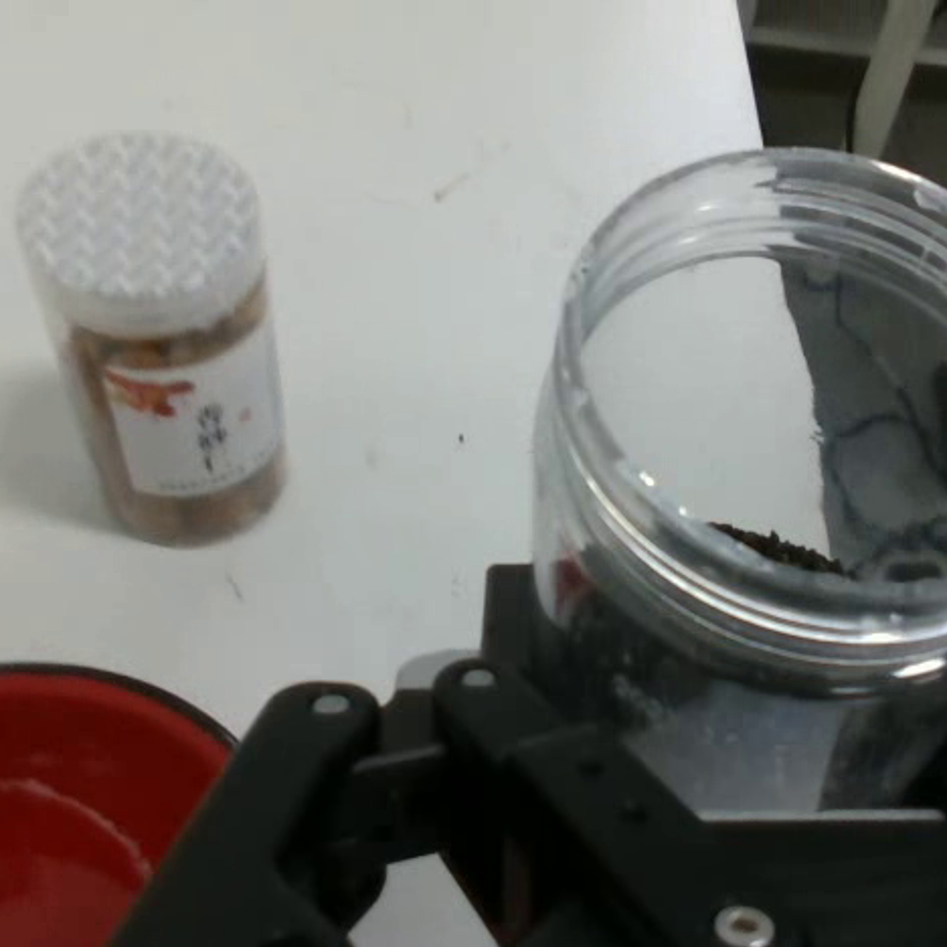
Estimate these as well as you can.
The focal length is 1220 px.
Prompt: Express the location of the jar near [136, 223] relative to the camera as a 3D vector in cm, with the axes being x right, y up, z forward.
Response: (-10.3, 7.0, 33.2)

